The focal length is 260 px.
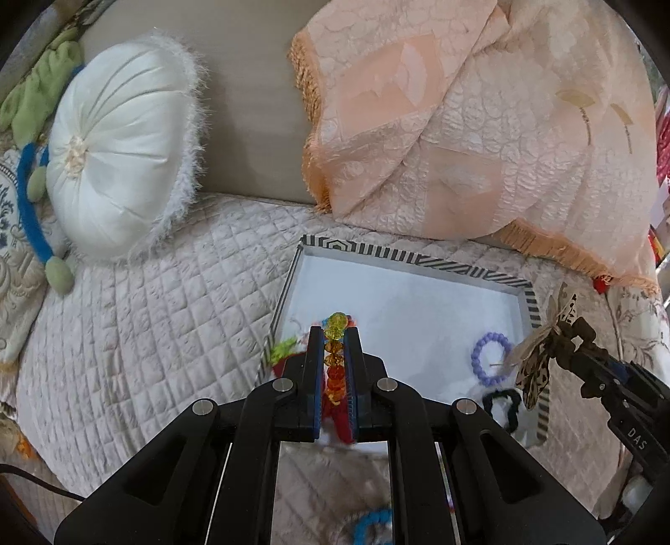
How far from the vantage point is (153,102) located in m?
0.210

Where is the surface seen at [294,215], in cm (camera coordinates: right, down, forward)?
(-5.9, -9.4, 40.0)

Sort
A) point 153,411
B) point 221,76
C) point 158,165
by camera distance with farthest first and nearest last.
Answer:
point 221,76 > point 158,165 > point 153,411

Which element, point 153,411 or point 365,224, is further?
point 365,224

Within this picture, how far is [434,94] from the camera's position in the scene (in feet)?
0.752

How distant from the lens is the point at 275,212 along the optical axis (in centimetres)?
40.5

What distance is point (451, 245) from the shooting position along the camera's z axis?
1.203 ft

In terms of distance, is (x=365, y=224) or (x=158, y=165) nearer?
(x=158, y=165)

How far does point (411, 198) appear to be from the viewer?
33.8 centimetres

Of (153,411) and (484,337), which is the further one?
(484,337)

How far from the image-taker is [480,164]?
0.269 metres

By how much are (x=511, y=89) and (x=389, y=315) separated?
34.6 cm

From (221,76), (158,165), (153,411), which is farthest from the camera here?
(221,76)

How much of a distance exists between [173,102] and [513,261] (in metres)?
0.558

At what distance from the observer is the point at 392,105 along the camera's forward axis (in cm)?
24.0

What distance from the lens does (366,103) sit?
24.2 centimetres

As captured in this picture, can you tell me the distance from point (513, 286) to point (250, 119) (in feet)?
1.502

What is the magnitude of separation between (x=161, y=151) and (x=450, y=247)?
1.399ft

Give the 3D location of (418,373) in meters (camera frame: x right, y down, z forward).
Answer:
(0.095, 0.106, 0.254)

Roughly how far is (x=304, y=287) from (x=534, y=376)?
0.261m

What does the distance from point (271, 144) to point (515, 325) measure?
0.444 meters

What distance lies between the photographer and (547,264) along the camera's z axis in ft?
1.184

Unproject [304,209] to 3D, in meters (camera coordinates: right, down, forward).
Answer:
(-0.044, -0.105, 0.410)
